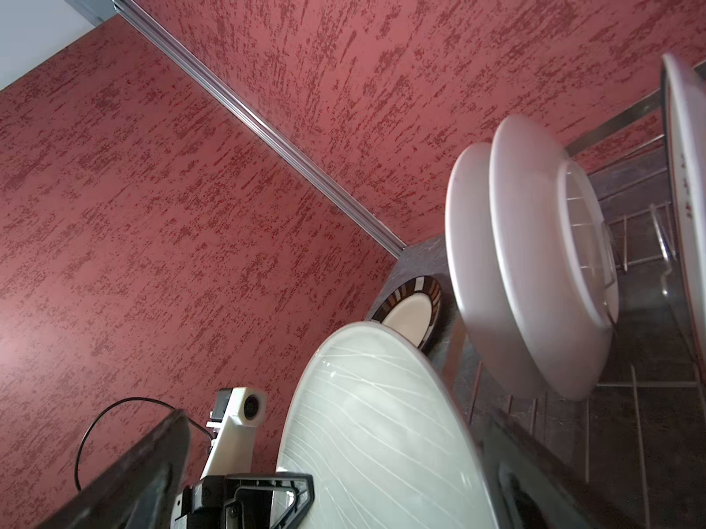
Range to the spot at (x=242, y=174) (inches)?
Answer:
about 29.9 in
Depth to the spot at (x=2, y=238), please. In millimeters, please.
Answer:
about 541 mm
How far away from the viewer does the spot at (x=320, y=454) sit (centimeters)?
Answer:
about 21.7 cm
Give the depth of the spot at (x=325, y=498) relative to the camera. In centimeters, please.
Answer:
about 20.6 cm
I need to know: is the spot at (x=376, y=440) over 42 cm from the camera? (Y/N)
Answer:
N
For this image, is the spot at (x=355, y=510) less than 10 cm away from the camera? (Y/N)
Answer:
N
